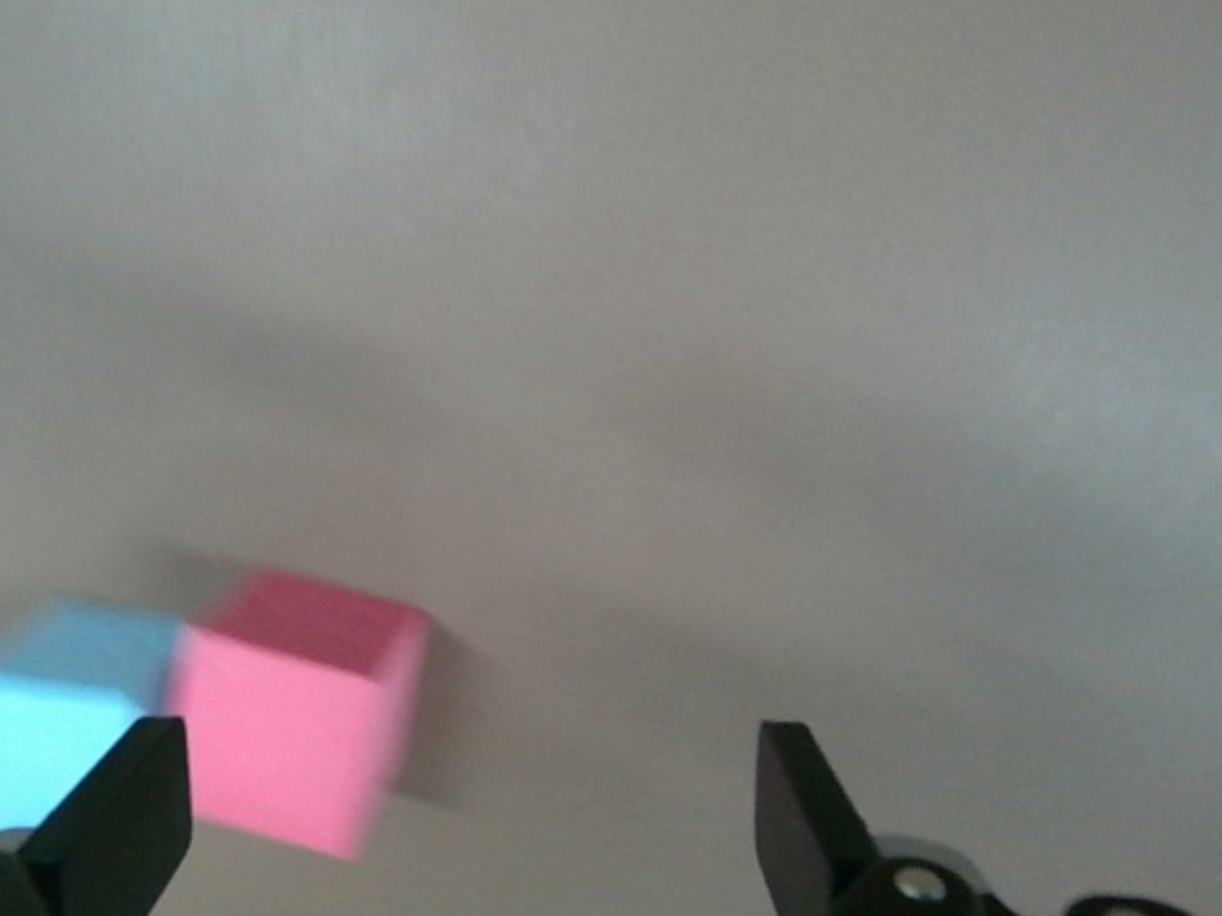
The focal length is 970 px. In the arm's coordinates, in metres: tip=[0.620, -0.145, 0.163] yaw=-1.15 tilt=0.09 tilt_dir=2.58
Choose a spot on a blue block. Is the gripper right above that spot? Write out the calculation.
Blue block: pixel (46, 698)
Going straight down, the gripper lands at: (538, 525)
Offset right in the image ≈ -0.149 m
Offset up in the image ≈ -0.041 m
Image right, in the arm's axes = (cos(yaw), sin(yaw)) = (cos(-1.15), sin(-1.15)) = (0.408, -0.913)
Image up, in the arm's axes = (-sin(yaw), cos(yaw)) = (0.913, 0.408)
Move = offset right × image right + offset up × image up = -0.149 × (0.408, -0.913) + (-0.041) × (0.913, 0.408) = (-0.098, 0.119) m
Target = tip + move = (0.620, -0.145) + (-0.098, 0.119) = (0.522, -0.026) m
Length of the move = √((-0.098)² + 0.119²) = 0.154 m
Lined up (within 0.02 m)? 0.154 ≥ 0.02, so no
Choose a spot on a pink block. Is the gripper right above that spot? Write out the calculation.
Pink block: pixel (294, 675)
Going straight down, the gripper lands at: (538, 525)
Offset right in the image ≈ -0.070 m
Offset up in the image ≈ -0.031 m
Image right, in the arm's axes = (cos(yaw), sin(yaw)) = (cos(-1.15), sin(-1.15)) = (0.408, -0.913)
Image up, in the arm's axes = (-sin(yaw), cos(yaw)) = (0.913, 0.408)
Move = offset right × image right + offset up × image up = -0.070 × (0.408, -0.913) + (-0.031) × (0.913, 0.408) = (-0.057, 0.051) m
Target = tip + move = (0.620, -0.145) + (-0.057, 0.051) = (0.563, -0.094) m
Length of the move = √((-0.057)² + 0.051²) = 0.076 m
Lined up (within 0.02 m)? 0.076 ≥ 0.02, so no
